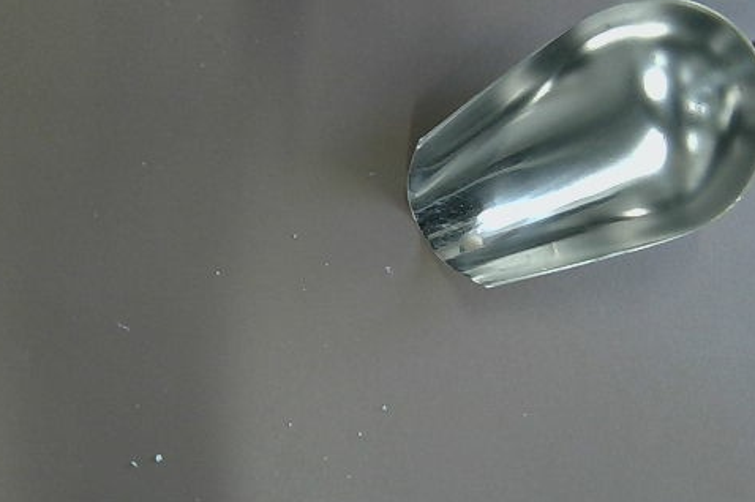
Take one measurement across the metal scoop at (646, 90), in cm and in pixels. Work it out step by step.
Real span ≈ 9.7 cm
Endpoints: (605, 9), (710, 218)
Span in pixels = √((710 - 605)² + (218 - 9)²) = 234 px
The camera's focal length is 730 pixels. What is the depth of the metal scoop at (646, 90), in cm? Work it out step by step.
Distance from the camera = focal length · real span / span in pixels = 730 · 9.7 / 234 = 30.3 cm
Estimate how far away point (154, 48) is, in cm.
31.2
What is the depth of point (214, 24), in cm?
31.3
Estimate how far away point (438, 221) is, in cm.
31.8
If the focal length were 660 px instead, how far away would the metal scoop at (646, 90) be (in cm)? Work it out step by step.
Distance from the camera = focal length · real span / span in pixels = 660 · 9.7 / 234 = 27.4 cm
